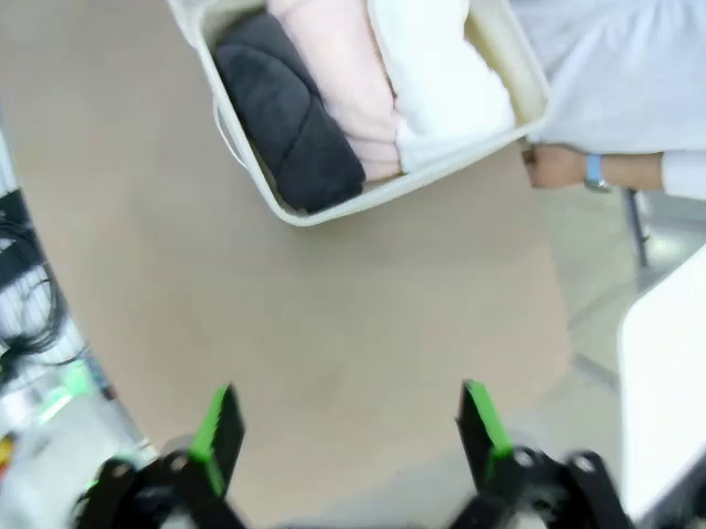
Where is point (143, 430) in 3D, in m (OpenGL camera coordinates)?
(-0.274, -0.216, -0.447)

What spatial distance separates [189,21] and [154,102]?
0.10 m

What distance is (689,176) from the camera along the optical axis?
36.3 centimetres

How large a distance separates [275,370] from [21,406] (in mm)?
523

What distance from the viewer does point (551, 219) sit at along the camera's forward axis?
1.58 metres

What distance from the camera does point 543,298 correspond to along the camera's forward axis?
51.2cm

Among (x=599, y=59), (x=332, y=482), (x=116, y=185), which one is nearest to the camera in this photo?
(x=599, y=59)

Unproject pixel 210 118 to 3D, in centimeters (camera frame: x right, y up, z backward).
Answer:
(-15.8, 16.3, -40.8)

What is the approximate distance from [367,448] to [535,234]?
363mm

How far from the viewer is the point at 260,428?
473mm

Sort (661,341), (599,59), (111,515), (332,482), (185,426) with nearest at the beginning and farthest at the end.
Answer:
1. (111,515)
2. (599,59)
3. (185,426)
4. (332,482)
5. (661,341)

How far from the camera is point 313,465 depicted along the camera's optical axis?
19.41 inches

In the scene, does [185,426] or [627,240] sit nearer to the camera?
[185,426]

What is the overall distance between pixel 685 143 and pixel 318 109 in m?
0.42

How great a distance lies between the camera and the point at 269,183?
0.38 metres

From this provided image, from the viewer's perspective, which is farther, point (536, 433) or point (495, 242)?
point (536, 433)

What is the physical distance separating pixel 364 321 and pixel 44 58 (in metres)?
0.54

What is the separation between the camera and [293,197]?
1.184 feet

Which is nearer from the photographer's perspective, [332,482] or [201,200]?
[201,200]

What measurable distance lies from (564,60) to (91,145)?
55.2cm

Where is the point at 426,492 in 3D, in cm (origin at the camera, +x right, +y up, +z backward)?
(32.7, -101.0, -156.5)

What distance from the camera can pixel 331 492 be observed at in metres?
0.51

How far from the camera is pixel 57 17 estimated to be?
0.34m
